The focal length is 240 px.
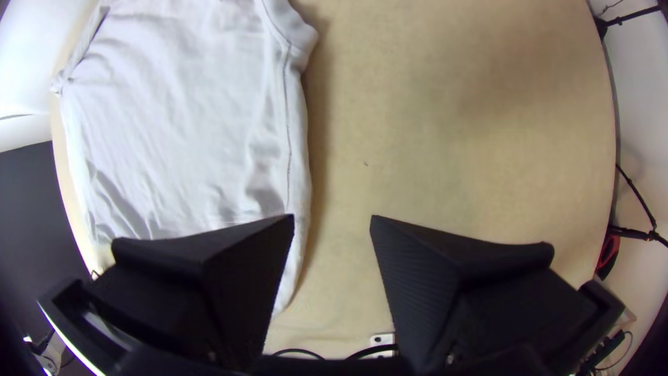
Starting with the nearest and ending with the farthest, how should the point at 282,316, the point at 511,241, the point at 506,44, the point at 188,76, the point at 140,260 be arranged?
the point at 140,260 → the point at 506,44 → the point at 511,241 → the point at 188,76 → the point at 282,316

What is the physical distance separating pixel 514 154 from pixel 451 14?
11.9 centimetres

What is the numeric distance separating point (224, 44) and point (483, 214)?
262mm

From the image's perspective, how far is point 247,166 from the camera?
19.2 centimetres

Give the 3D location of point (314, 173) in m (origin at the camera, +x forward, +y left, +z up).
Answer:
(0.182, 0.014, -0.011)

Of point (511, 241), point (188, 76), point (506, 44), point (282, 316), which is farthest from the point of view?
point (282, 316)

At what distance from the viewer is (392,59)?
157 millimetres

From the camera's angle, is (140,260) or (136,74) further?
(136,74)

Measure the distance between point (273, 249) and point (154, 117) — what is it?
0.226 m

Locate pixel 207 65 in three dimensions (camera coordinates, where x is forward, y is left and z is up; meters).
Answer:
(0.184, 0.114, 0.085)

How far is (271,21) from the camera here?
0.547ft

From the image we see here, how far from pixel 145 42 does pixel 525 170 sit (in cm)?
41.6

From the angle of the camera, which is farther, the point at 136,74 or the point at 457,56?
the point at 136,74

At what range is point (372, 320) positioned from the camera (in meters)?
0.198

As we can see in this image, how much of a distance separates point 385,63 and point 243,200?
16.1cm

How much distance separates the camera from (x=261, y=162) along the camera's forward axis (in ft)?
0.620

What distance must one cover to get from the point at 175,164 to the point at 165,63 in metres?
0.109

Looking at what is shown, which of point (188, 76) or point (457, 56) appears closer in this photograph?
point (457, 56)

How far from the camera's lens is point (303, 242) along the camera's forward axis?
191 millimetres

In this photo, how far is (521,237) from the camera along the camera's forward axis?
6.20 inches

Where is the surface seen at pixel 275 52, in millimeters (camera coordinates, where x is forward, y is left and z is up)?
(171, 45, 84)

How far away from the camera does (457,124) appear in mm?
156

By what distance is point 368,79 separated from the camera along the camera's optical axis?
0.162m
